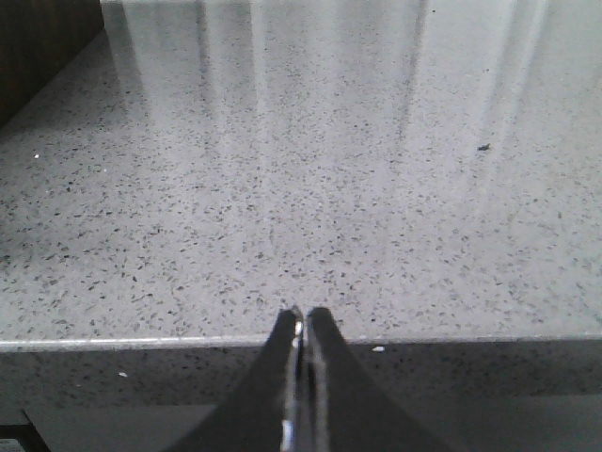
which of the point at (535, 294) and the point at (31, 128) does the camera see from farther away The point at (31, 128).
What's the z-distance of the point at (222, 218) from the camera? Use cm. Approximately 22.1 centimetres.
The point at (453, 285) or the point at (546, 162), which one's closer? The point at (453, 285).
